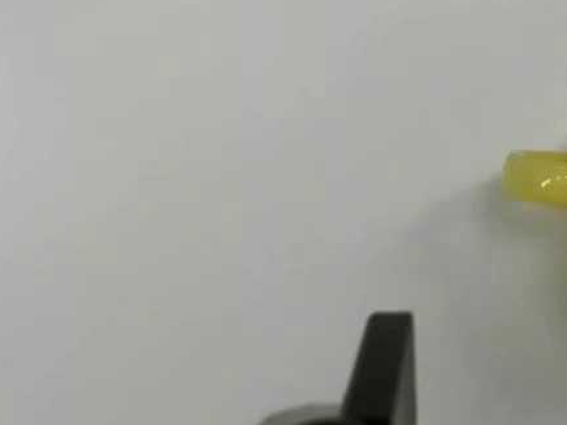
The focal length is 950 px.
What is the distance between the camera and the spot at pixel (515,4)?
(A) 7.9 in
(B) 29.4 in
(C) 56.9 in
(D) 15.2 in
D
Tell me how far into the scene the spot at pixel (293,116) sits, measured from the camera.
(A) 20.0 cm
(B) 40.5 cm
B
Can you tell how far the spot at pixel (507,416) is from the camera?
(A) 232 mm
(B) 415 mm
B
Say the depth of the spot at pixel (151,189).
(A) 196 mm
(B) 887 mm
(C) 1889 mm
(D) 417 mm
D
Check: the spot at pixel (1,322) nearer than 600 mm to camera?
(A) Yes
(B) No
A
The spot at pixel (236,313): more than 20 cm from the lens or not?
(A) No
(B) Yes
B
